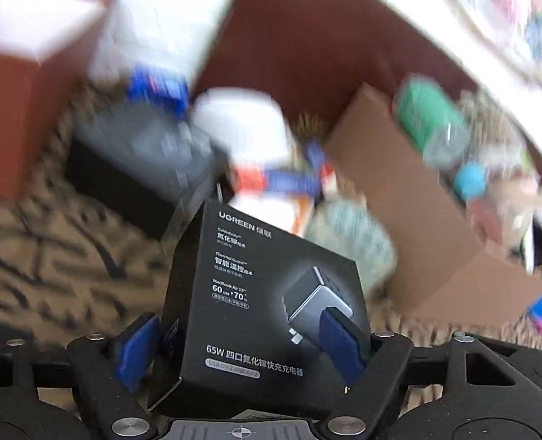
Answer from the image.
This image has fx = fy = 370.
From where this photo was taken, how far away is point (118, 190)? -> approximately 24.2 cm
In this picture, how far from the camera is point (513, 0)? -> approximately 40.7 cm
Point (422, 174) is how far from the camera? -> approximately 36.4 cm
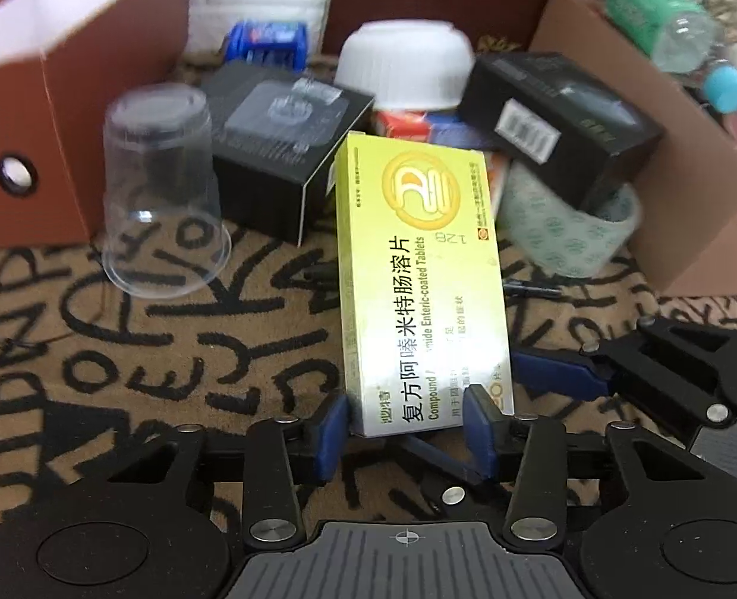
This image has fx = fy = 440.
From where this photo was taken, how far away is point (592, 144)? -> approximately 19.5 cm
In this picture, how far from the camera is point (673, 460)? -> approximately 6.9 cm
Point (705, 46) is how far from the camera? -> approximately 20.1 cm
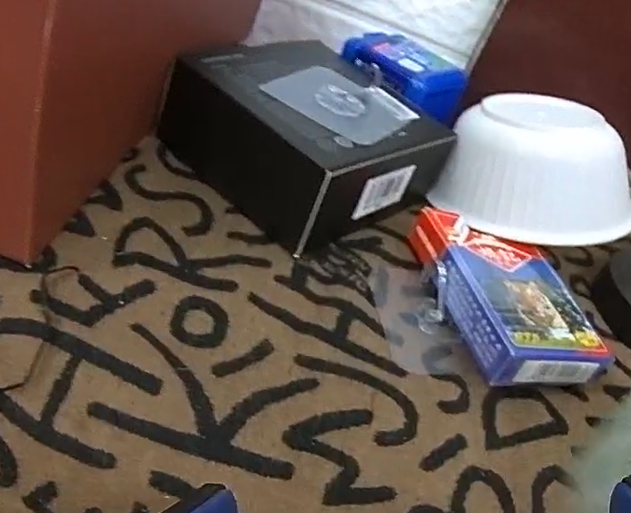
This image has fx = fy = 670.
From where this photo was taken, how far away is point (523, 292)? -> approximately 27.2 cm
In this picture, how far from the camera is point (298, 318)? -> approximately 25.2 cm
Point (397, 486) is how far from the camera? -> approximately 20.8 cm
